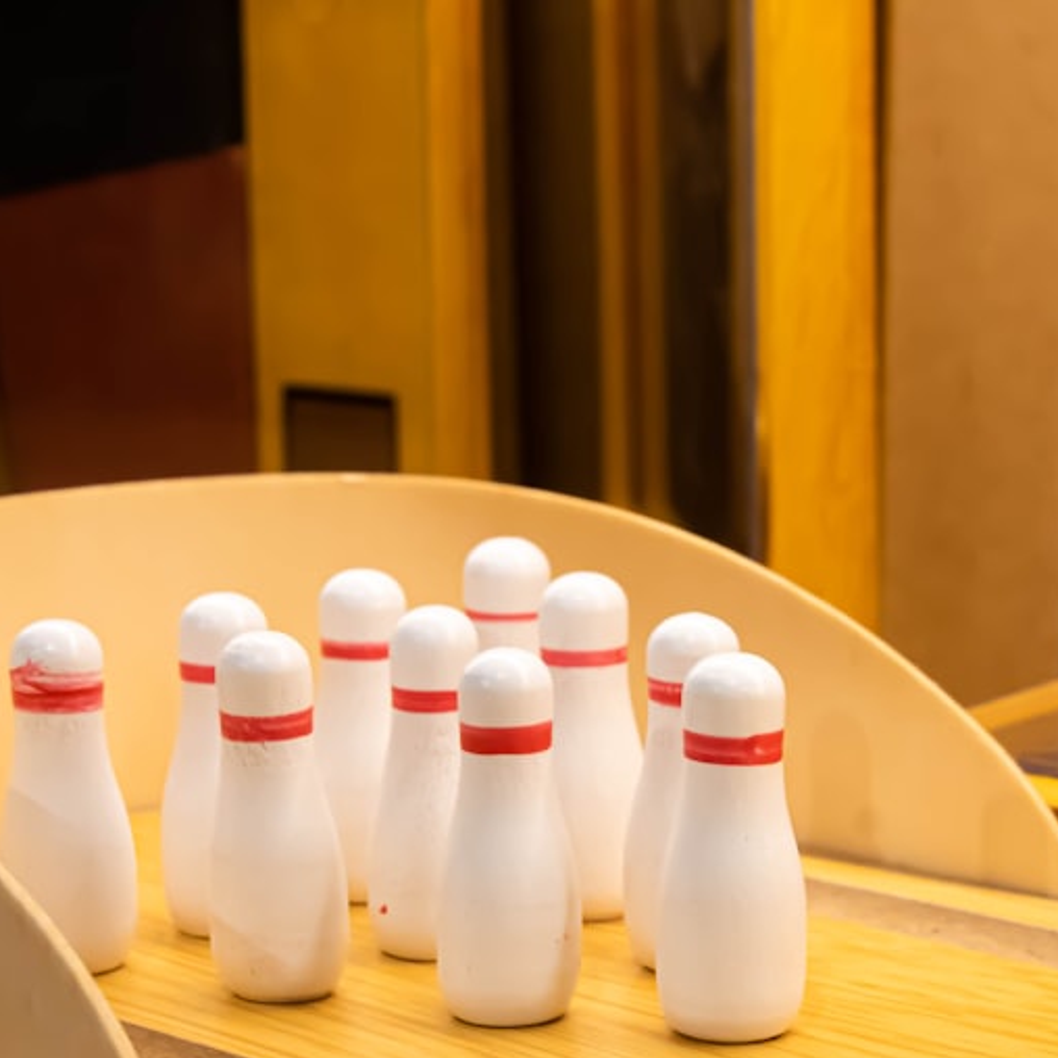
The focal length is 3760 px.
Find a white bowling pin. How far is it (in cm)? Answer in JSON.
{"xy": [732, 863], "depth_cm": 34.4}
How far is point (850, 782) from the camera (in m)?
0.402
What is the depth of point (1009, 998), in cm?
35.8
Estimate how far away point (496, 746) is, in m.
0.349
